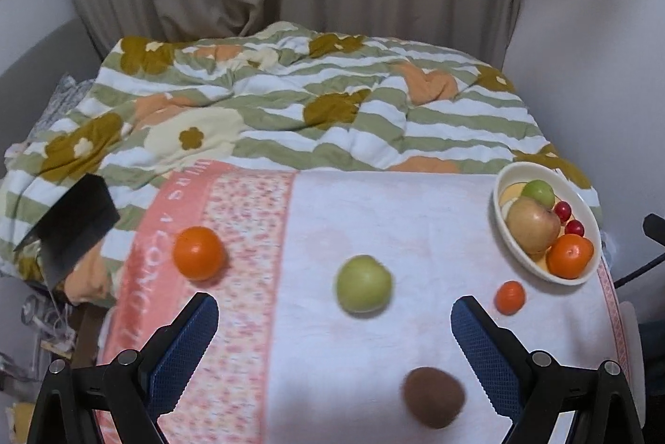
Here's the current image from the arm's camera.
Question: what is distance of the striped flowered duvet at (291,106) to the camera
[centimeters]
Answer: 74.6 centimeters.

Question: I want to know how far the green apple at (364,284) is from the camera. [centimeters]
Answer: 25.1 centimeters.

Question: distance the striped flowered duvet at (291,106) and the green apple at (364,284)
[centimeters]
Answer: 62.7 centimeters.

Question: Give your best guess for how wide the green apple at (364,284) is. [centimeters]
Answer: 5.4 centimeters.

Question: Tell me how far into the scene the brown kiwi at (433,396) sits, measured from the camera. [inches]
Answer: 7.9 inches.

